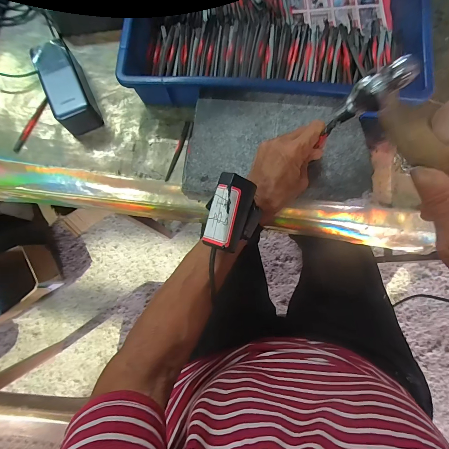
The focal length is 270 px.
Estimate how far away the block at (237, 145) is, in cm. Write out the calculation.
Edge pixels: (186, 146), (368, 147)
True span ≈ 25.4 cm
Span in pixels = sqrt((368 - 186)^2 + (147 - 146)^2) = 182 px
Distance from the camera = focal length * true span / span in pixels = 270 * 25.4 / 182 = 37.7 cm
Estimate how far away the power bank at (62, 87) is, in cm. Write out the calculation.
Edge pixels: (46, 42), (85, 134)
True span ≈ 15.2 cm
Span in pixels = sqrt((85 - 46)^2 + (134 - 42)^2) = 100 px
Distance from the camera = focal length * true span / span in pixels = 270 * 15.2 / 100 = 41.0 cm
